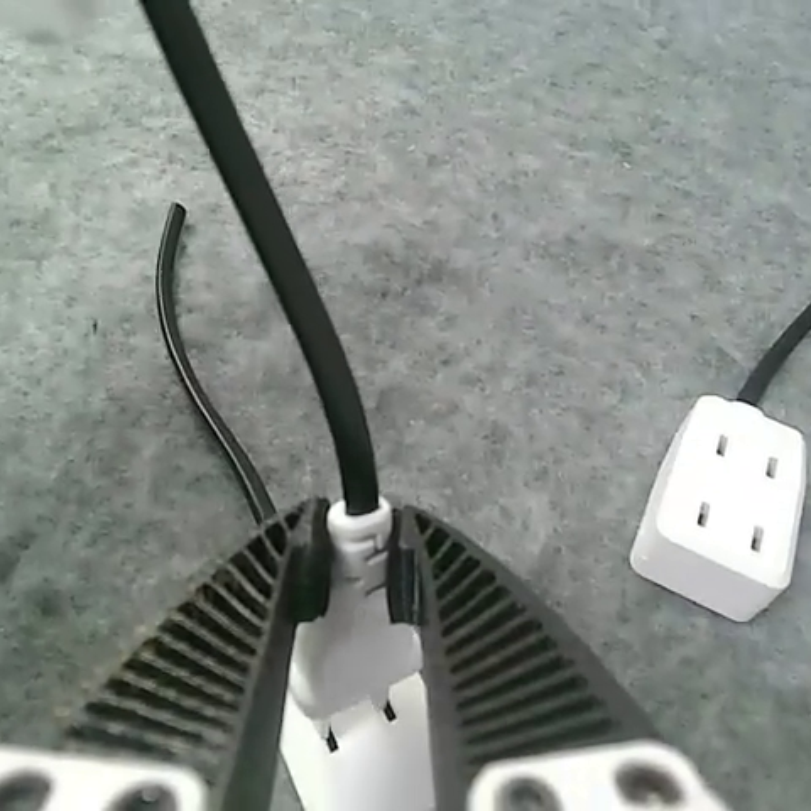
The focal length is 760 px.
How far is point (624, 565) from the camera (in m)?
0.18
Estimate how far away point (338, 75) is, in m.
0.28
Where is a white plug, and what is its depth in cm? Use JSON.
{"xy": [715, 539], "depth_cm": 16.3}
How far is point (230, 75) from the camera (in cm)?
28.0
